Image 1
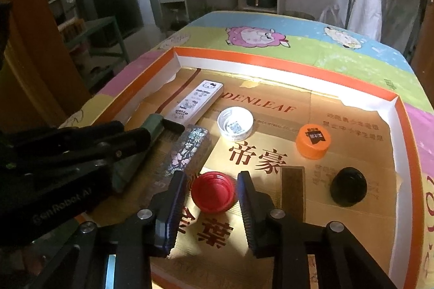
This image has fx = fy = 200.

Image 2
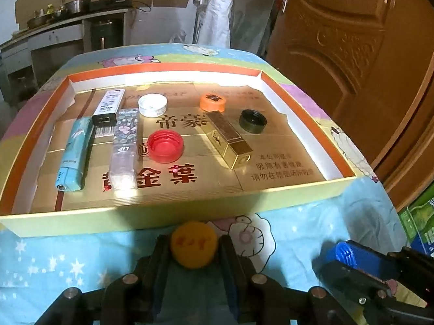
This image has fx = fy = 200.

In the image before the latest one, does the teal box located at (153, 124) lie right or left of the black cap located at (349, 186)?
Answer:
left
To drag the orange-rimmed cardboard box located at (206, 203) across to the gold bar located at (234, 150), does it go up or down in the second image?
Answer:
up
